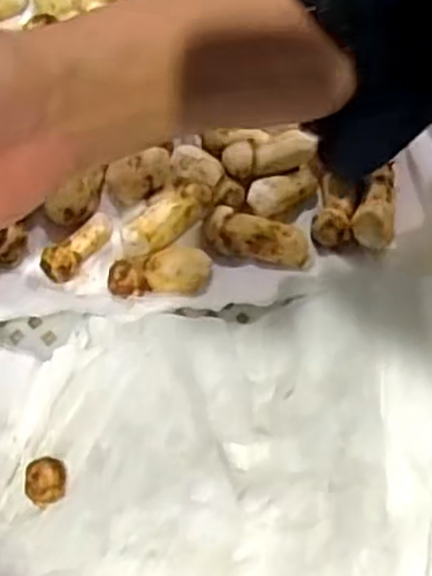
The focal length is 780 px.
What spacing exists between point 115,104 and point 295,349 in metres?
0.15

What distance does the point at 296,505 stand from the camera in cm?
33.0

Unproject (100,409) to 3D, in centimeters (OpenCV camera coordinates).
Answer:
(-5.0, 5.1, 34.2)

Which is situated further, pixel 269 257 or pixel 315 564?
pixel 269 257

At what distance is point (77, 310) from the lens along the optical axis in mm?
363

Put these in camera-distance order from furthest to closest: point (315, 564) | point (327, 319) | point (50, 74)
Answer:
1. point (327, 319)
2. point (315, 564)
3. point (50, 74)

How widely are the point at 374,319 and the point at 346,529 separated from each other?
8.7cm

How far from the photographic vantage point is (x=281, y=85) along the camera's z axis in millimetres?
272

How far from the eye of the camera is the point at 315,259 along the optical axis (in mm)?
396

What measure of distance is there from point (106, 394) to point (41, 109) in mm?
144

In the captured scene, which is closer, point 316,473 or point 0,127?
point 0,127

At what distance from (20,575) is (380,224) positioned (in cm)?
22.3

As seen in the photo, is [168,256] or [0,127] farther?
[168,256]

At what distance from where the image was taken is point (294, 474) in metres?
0.34

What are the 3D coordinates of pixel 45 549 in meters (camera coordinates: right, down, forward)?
(-0.068, 0.102, 0.322)

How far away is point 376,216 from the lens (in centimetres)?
39.0

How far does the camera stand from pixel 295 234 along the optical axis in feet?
1.27

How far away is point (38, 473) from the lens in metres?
0.33

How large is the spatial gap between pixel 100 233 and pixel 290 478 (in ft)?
0.46

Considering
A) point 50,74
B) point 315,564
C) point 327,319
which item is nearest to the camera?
point 50,74

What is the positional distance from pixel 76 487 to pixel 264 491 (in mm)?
77

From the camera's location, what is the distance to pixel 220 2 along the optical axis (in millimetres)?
252

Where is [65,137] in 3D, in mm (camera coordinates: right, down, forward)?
(-50, -50, 252)
